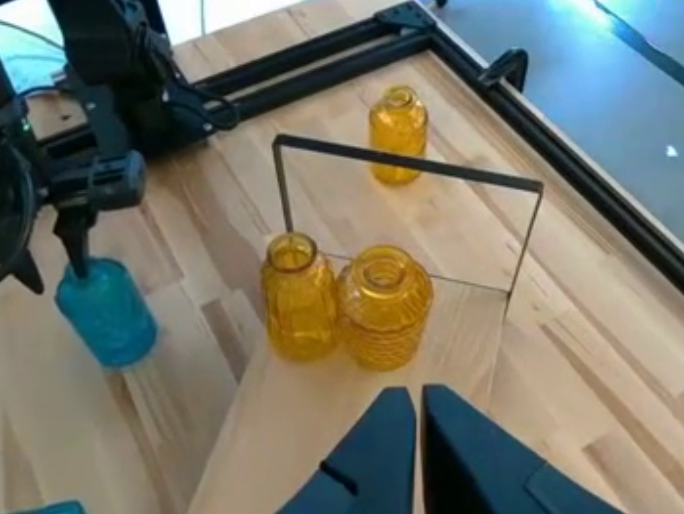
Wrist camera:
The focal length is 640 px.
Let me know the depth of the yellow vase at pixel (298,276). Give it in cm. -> about 45.2 centimeters
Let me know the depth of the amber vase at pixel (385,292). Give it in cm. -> about 44.8 centimeters
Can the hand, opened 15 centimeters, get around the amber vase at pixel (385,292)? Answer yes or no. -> yes
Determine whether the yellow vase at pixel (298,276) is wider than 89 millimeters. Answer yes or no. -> no
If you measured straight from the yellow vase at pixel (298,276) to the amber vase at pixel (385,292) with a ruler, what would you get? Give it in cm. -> about 6.3 centimeters
